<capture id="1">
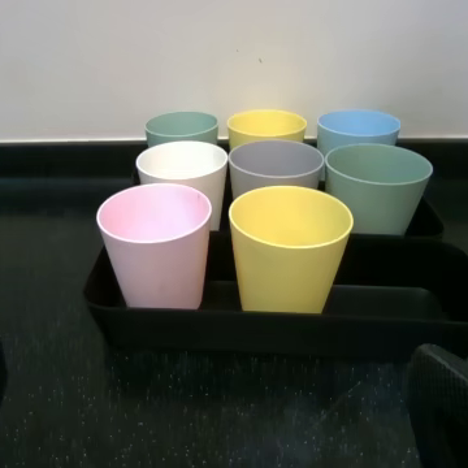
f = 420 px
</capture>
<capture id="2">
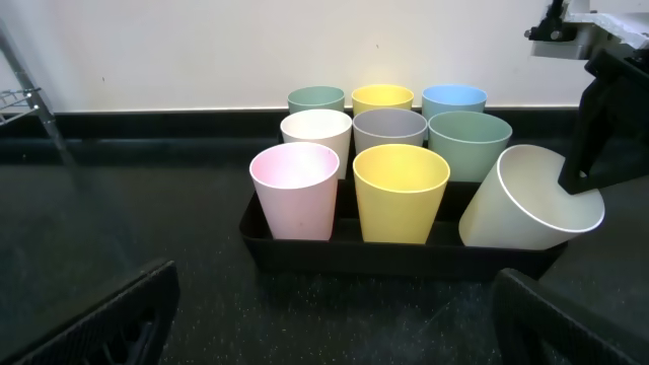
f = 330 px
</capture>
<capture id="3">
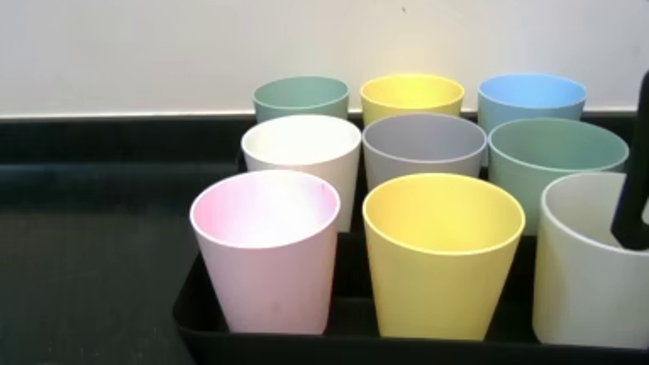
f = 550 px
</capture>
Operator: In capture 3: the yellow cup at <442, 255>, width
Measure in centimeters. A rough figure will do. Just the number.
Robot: 6
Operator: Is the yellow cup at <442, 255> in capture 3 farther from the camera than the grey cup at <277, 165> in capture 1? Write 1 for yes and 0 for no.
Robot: 0
